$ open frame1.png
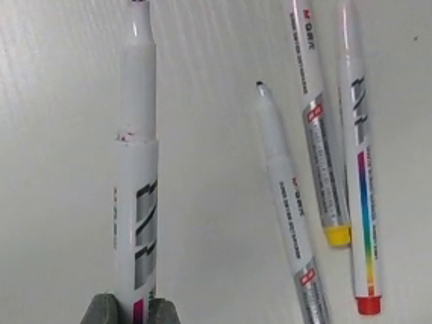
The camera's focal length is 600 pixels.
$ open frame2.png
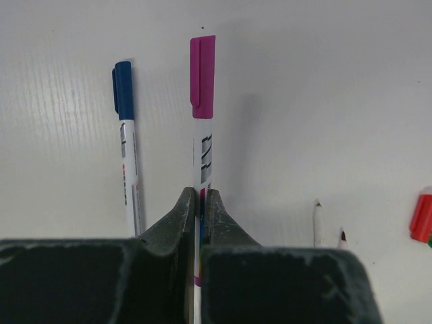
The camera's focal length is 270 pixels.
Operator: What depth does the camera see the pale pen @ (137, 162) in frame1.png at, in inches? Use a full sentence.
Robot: The camera depth at the pale pen @ (137, 162) in frame1.png is 5.2 inches.
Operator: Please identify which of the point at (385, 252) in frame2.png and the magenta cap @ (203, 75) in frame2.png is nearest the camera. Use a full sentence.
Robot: Looking at the point at (385, 252) in frame2.png and the magenta cap @ (203, 75) in frame2.png, the camera sits closer to the magenta cap @ (203, 75) in frame2.png.
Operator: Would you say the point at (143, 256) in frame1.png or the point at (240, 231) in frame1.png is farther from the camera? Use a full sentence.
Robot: Between the point at (240, 231) in frame1.png and the point at (143, 256) in frame1.png, the one that lies farther from the camera is the point at (240, 231) in frame1.png.
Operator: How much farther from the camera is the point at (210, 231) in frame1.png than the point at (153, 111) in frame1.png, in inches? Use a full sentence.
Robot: Taking the point at (153, 111) in frame1.png as the reference, the point at (210, 231) in frame1.png is farther away by 3.9 inches.
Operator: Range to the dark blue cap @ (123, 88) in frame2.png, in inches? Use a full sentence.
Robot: Along the camera's viewing axis, the dark blue cap @ (123, 88) in frame2.png is 7.4 inches out.
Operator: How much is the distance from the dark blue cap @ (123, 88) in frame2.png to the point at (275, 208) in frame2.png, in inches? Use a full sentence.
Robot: Measured point to point, the dark blue cap @ (123, 88) in frame2.png and the point at (275, 208) in frame2.png are 5.7 inches apart.
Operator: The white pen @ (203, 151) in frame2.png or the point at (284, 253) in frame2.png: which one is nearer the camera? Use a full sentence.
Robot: Between the white pen @ (203, 151) in frame2.png and the point at (284, 253) in frame2.png, the one closer to the camera is the point at (284, 253) in frame2.png.
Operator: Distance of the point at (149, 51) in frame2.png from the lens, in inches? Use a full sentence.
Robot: Looking through the camera, the point at (149, 51) in frame2.png is about 7.8 inches away.
